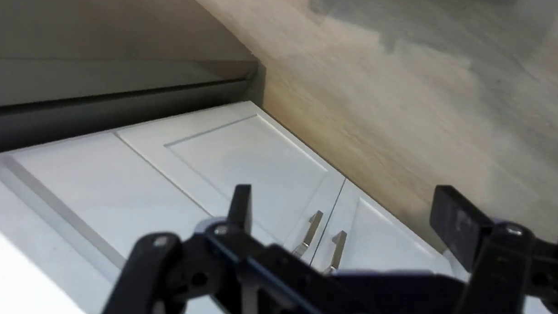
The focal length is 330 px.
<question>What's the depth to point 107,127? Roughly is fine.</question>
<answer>0.57 meters</answer>
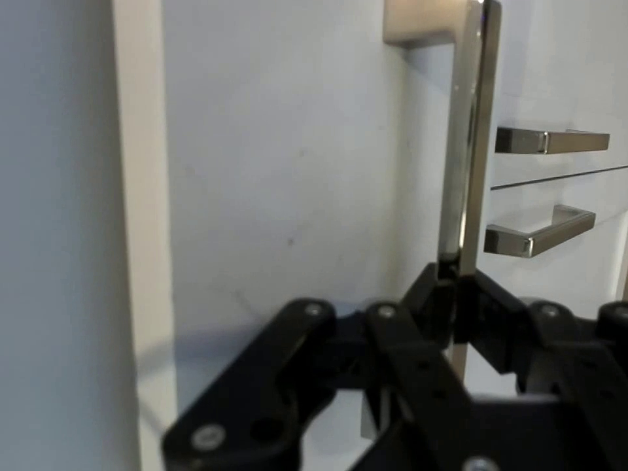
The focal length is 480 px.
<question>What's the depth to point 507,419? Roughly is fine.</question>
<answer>0.08 meters</answer>
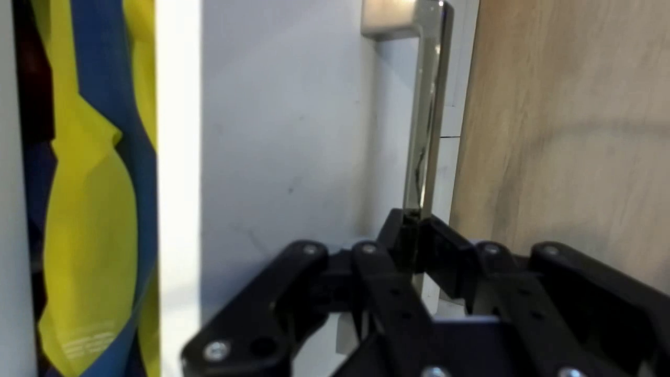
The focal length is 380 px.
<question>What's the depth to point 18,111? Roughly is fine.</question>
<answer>0.19 meters</answer>
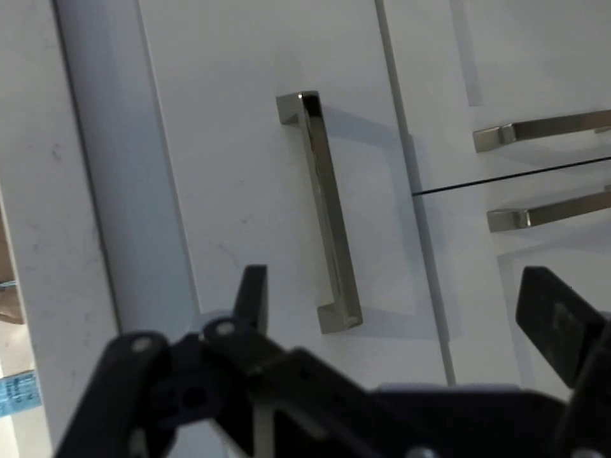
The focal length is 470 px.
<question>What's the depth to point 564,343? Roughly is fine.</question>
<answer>0.13 meters</answer>
